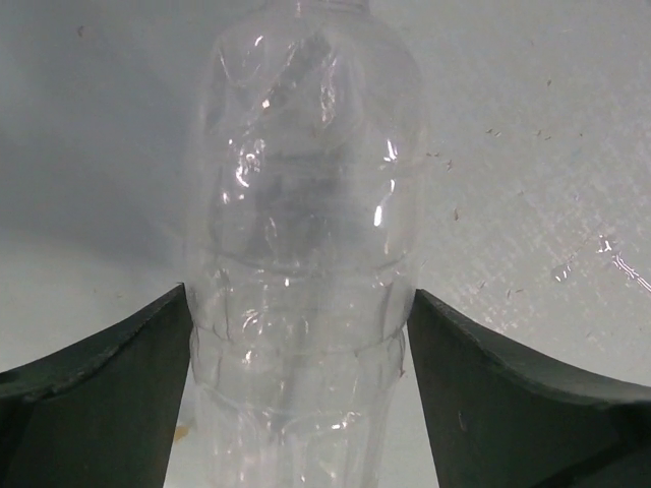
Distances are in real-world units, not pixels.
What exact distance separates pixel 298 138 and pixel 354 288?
5.8cm

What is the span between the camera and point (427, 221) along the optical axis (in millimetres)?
165

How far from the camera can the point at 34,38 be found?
124 millimetres

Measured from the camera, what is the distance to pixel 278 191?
148 mm

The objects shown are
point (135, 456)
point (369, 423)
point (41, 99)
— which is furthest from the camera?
point (369, 423)

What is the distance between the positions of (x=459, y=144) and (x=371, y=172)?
0.033m

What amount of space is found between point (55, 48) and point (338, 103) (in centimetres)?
8.7

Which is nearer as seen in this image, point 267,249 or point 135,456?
point 135,456

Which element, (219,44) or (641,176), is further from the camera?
(641,176)

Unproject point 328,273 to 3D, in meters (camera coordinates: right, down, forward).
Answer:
(0.001, 0.011, 0.159)

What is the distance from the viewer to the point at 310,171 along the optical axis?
0.147 metres

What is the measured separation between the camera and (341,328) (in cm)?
16.6

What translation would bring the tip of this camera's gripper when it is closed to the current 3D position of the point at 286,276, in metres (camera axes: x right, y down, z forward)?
(-0.005, -0.006, 0.009)

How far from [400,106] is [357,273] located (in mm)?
61

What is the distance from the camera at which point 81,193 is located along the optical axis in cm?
14.3

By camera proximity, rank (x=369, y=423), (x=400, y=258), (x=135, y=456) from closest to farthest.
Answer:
1. (x=135, y=456)
2. (x=400, y=258)
3. (x=369, y=423)

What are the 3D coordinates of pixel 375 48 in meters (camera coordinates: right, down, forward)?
(0.016, -0.061, 0.138)

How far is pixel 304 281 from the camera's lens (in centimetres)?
15.9

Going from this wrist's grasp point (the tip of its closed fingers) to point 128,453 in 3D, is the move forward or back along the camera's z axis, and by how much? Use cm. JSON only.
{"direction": "back", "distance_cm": 5.4}

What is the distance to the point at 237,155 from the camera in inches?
5.66

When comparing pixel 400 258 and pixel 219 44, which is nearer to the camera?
pixel 219 44

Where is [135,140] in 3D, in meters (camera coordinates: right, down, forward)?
(-0.062, -0.034, 0.140)

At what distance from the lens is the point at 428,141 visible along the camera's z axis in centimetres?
15.3

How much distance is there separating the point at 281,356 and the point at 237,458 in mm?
59

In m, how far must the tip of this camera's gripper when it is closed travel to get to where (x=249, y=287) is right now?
0.020

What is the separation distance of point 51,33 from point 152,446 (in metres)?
0.121

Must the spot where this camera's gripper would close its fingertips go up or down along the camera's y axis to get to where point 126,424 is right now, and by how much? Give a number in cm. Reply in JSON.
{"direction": "down", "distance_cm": 2.2}
